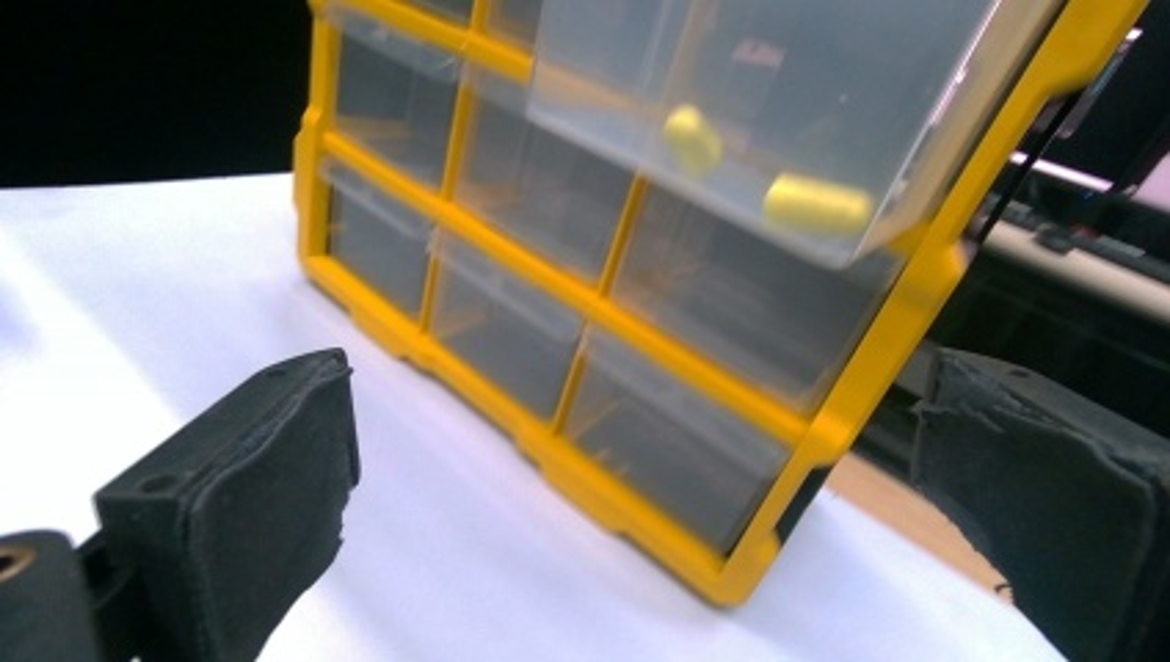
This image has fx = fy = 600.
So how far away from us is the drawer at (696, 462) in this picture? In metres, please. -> Its depth is about 0.301 m.
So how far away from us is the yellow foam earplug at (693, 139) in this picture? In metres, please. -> Its depth is about 0.162 m.
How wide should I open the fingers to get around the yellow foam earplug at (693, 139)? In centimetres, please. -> Around 1.2 cm across.
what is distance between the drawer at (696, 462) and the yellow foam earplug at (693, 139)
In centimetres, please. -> Close to 18.4 cm.
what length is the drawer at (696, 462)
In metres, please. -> Roughly 0.110 m.
